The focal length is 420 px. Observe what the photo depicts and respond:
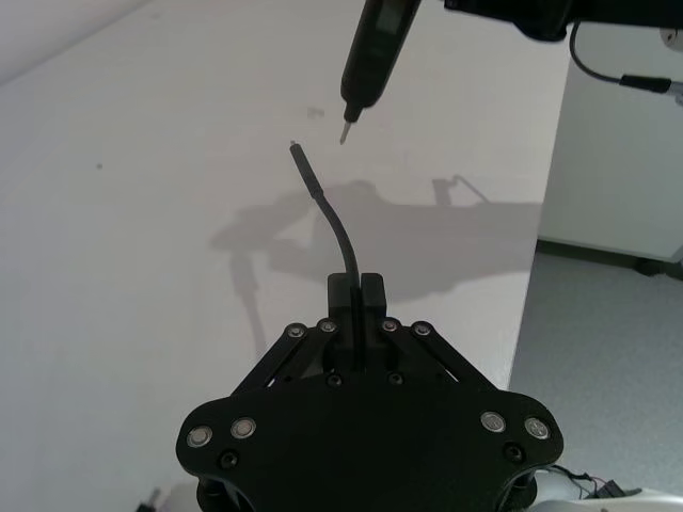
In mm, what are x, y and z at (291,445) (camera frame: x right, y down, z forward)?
(-12, 46, 98)

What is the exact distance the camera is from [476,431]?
0.100 metres

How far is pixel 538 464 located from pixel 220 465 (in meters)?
0.072

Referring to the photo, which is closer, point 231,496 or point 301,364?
point 231,496

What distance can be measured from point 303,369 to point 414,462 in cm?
5.0

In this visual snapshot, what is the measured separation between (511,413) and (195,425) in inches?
3.11

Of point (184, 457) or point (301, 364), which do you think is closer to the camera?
point (184, 457)

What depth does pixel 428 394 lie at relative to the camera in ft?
0.365

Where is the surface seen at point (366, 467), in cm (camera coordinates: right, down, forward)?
(0.5, 4.8, 9.3)

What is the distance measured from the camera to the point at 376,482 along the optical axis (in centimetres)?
9.0

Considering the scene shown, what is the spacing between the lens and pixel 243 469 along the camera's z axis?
0.092 meters

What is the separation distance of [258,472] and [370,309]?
75mm

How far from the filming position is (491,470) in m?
0.092

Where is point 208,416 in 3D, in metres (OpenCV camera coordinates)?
(-0.034, 0.042, 0.106)

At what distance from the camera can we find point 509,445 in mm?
99

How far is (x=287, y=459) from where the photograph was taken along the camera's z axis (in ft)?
0.310

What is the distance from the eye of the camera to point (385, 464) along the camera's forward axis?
0.308ft

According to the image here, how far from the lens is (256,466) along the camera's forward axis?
93mm

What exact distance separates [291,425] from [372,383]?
0.025m
